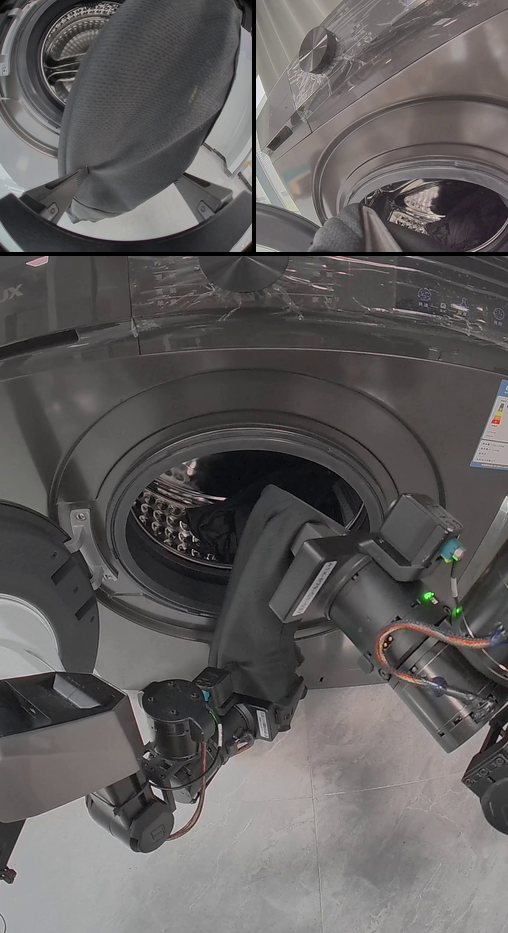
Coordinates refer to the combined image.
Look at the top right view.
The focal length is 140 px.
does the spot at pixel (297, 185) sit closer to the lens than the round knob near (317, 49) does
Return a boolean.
false
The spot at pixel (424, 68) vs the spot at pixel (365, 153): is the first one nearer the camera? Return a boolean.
true
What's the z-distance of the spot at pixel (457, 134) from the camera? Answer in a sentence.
The picture puts the spot at pixel (457, 134) at a depth of 5.6 in.
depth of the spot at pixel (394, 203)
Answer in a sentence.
The z-distance from the camera to the spot at pixel (394, 203) is 21.7 in.
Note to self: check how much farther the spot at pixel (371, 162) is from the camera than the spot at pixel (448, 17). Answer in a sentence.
The distance from the camera to the spot at pixel (371, 162) exceeds that to the spot at pixel (448, 17) by 3.2 in.
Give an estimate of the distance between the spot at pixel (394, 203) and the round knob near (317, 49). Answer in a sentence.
distance from the spot at pixel (394, 203) to the round knob near (317, 49) is roughly 23.2 in
